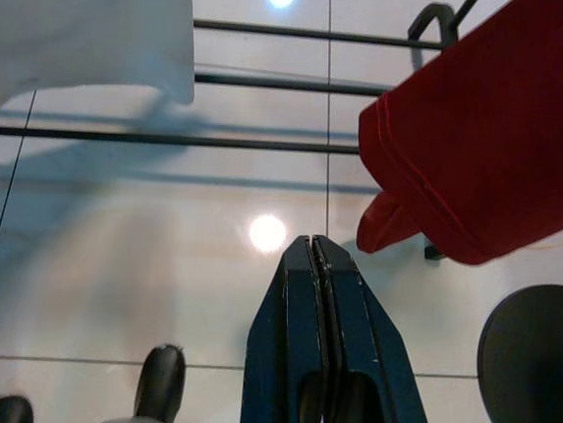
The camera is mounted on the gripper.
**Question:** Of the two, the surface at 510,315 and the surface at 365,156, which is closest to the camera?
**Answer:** The surface at 365,156

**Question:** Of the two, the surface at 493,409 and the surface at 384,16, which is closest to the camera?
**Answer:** The surface at 493,409

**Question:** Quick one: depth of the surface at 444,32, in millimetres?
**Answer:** 673 mm

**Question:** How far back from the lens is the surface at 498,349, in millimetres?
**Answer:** 701 mm

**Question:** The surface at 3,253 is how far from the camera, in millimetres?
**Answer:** 621 mm

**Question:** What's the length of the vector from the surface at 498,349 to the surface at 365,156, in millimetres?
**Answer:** 527 mm

